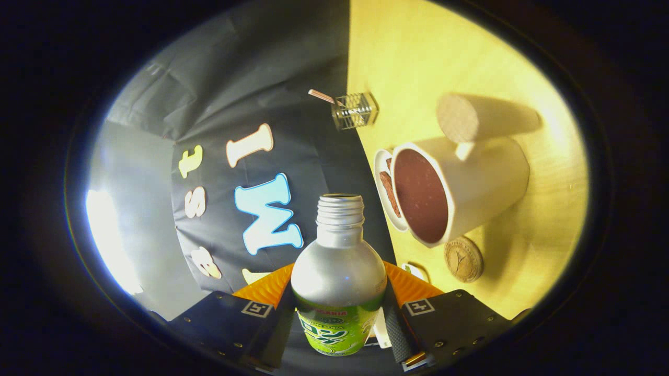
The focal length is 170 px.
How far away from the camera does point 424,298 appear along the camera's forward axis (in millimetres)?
67

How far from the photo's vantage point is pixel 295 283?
96mm

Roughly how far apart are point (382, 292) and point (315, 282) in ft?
0.152

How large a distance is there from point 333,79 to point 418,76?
672mm

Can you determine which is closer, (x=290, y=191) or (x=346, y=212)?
(x=346, y=212)

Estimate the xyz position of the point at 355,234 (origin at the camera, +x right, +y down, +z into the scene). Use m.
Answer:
(0.009, 0.028, 0.100)

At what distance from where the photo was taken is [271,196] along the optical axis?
691 mm

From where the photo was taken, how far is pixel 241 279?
0.663 meters

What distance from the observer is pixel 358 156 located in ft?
2.224

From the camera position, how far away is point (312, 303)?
0.278 feet

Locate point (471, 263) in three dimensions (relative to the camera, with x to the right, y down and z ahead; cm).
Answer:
(16.8, 10.1, 15.2)

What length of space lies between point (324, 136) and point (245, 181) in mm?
440

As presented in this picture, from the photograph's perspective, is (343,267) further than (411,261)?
No

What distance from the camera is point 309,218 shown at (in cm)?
66.4

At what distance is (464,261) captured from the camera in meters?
0.166

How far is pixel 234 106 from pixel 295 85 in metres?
0.379

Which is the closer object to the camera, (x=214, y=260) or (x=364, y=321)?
(x=364, y=321)
